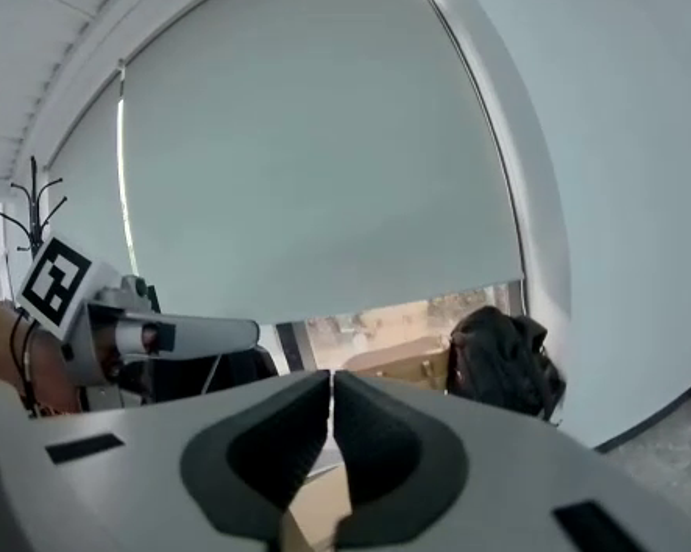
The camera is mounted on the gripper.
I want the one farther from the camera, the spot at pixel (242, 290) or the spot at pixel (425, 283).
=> The spot at pixel (242, 290)
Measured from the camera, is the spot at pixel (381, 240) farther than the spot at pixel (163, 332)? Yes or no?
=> Yes
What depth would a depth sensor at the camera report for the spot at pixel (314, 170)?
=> 0.725m
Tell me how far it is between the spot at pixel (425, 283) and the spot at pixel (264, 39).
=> 1.132m
